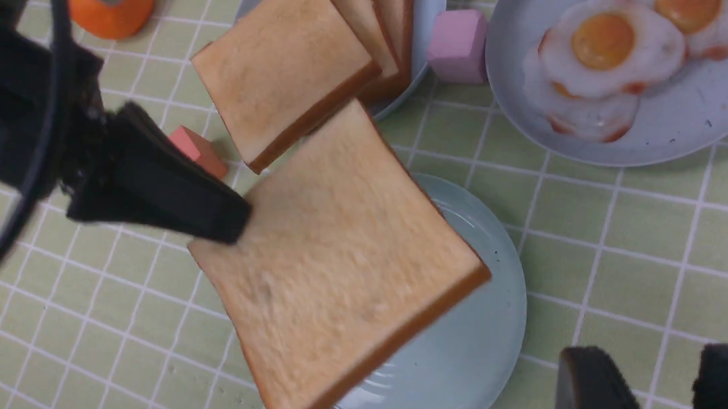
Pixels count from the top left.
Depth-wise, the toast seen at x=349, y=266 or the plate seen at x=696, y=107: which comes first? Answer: toast
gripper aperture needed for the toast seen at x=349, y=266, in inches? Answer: 4.5
